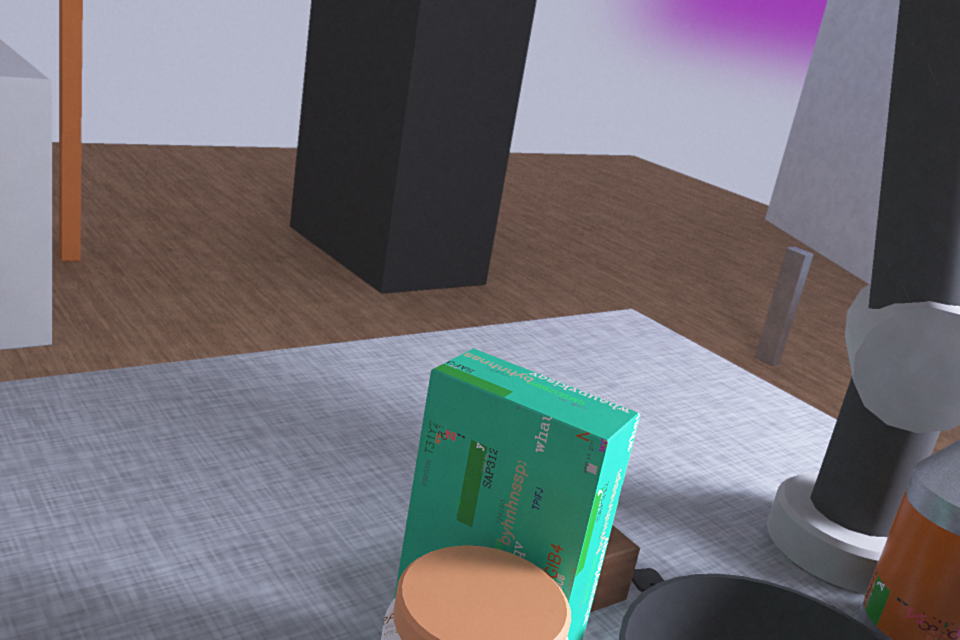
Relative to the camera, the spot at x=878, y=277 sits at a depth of 60.3 centimetres.
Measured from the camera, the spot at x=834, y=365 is 331.1 centimetres away.
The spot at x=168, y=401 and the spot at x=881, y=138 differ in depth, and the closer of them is the spot at x=168, y=401.
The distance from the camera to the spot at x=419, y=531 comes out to 46.1 centimetres.
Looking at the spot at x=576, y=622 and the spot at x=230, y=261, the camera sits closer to the spot at x=576, y=622.
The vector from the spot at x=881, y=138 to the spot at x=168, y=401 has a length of 438.1 centimetres.
